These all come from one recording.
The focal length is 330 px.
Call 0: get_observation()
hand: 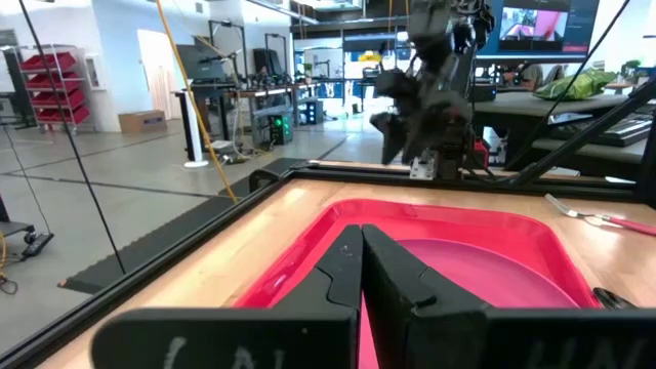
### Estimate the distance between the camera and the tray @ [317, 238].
20.0 in

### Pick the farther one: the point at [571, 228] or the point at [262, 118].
The point at [262, 118]

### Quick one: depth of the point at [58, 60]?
190.1 in

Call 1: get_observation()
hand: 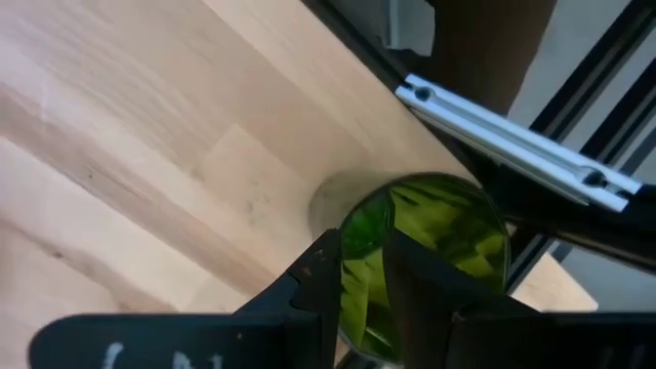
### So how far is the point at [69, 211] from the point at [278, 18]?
7.0 in

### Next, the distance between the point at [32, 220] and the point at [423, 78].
10.7 in

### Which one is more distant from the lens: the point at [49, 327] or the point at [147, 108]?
The point at [147, 108]

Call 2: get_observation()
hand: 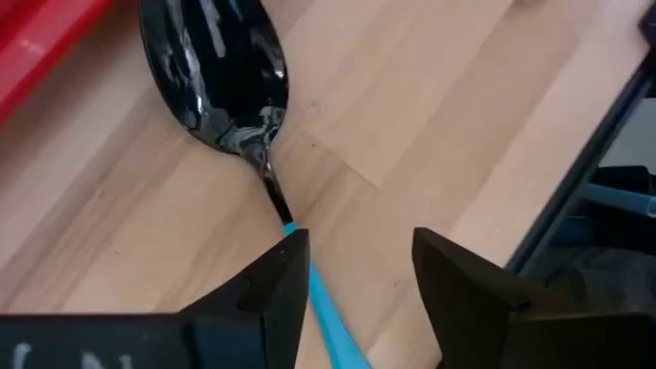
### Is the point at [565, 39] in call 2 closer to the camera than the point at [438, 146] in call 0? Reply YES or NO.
YES

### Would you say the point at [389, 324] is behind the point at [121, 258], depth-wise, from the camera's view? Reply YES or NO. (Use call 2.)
YES

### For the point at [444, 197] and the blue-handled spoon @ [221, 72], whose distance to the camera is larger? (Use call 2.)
The point at [444, 197]

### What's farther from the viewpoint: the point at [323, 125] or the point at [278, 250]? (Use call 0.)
The point at [323, 125]

